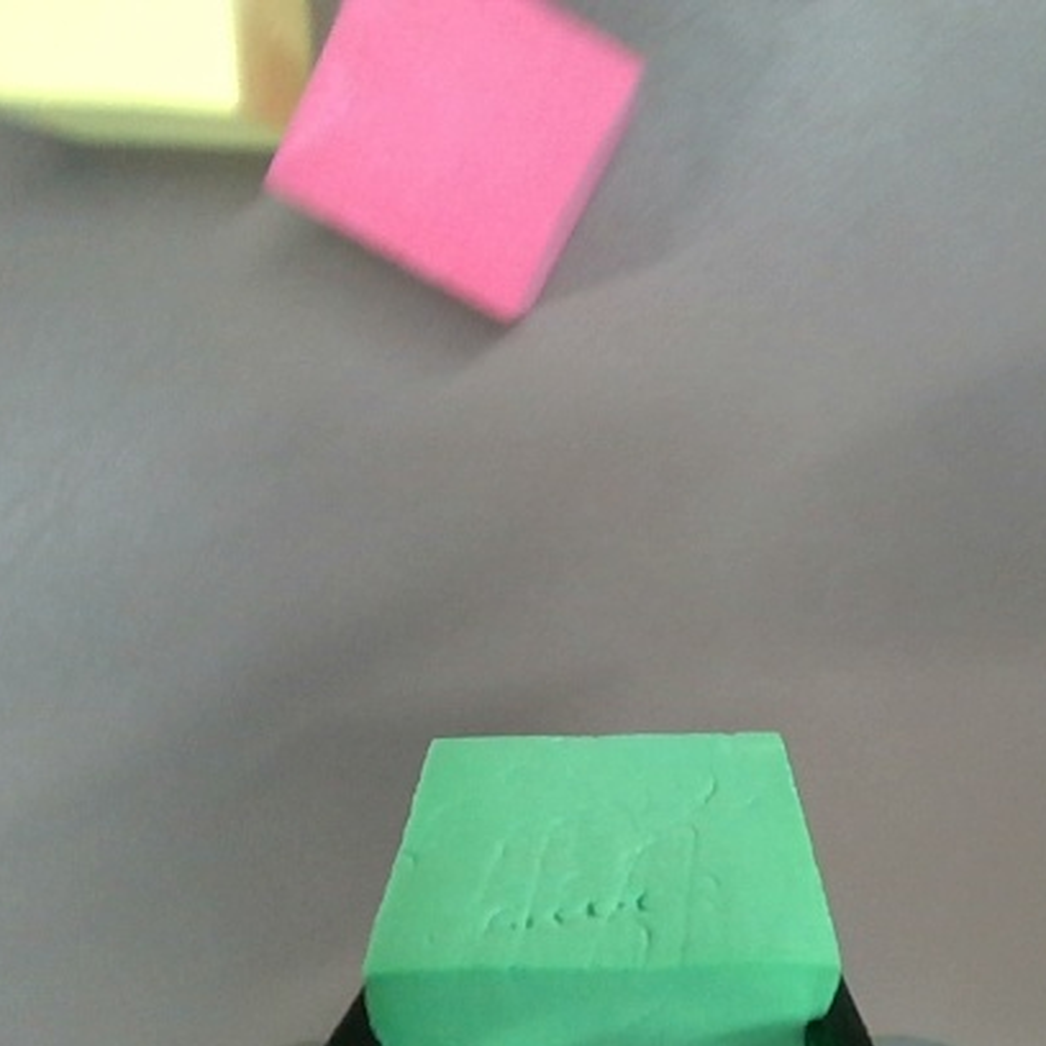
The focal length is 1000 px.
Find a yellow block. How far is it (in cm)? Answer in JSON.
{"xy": [85, 70], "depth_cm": 20.1}
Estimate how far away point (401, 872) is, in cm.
13.8
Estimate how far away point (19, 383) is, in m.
0.274
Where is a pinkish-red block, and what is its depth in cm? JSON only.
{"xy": [455, 129], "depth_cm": 21.0}
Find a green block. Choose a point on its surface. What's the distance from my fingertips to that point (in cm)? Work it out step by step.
Where the fingertips would meet: pixel (610, 980), depth ≈ 16.4 cm
Green block: pixel (603, 960), depth ≈ 12.2 cm
Forward = object depth − fingertip depth = 12.2 − 16.4 = -4.2 cm
Right of the fingertips ≈ 0.2 cm
Down from the fingertips ≈ -1.8 cm
Distance = √(forward² + right² + down²) = √((-4.2)² + 0.2² + (-1.8)²) = 4.6 cm
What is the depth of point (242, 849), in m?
0.322
